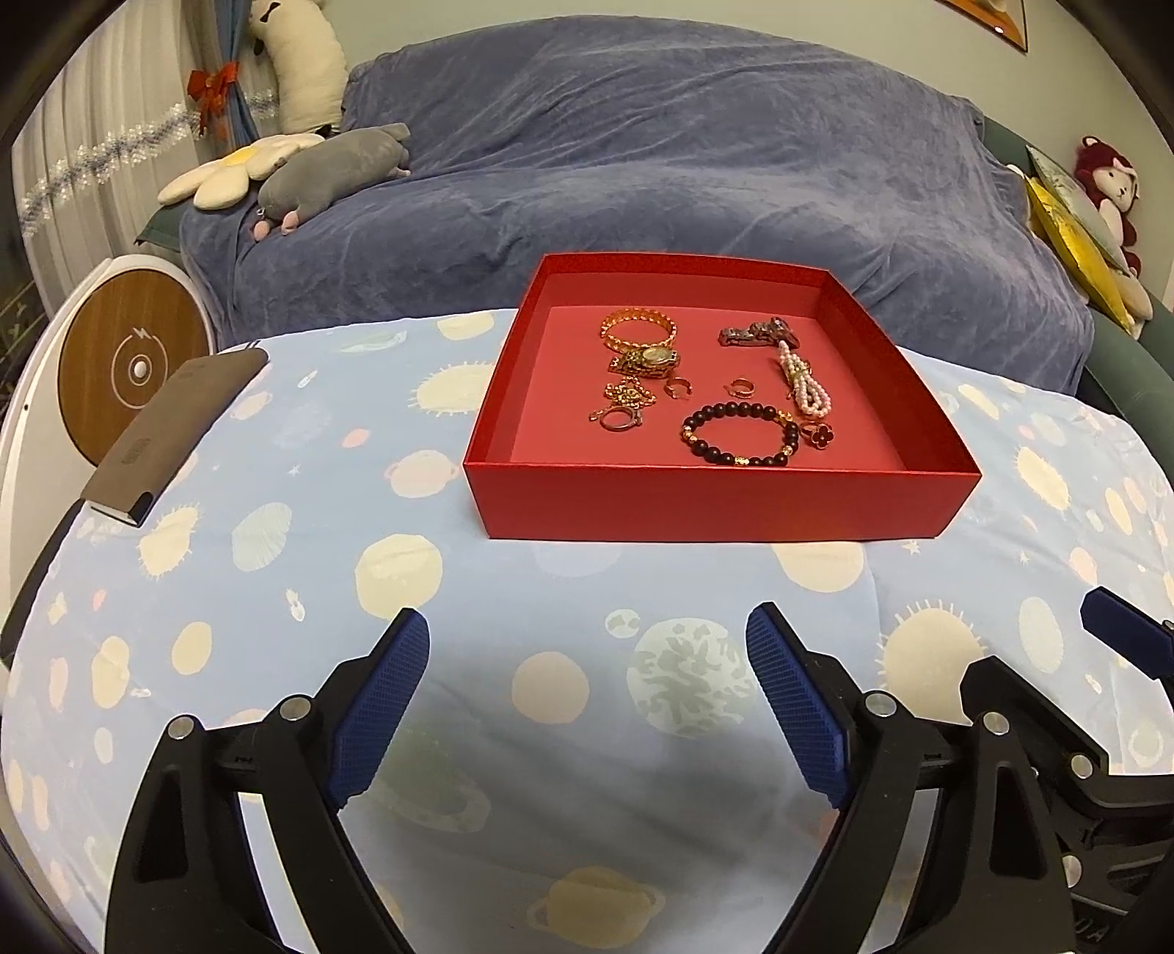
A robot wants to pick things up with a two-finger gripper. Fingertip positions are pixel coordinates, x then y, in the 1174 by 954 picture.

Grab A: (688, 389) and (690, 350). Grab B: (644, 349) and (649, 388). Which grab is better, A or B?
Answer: B

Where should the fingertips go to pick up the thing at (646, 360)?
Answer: [[638, 345], [660, 392]]

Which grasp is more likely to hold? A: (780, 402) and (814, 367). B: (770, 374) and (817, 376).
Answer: B

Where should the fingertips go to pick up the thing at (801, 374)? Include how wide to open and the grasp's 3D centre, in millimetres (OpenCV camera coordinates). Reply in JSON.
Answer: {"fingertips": [[756, 376], [839, 390]], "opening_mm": 60, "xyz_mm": [140, -74, 276]}

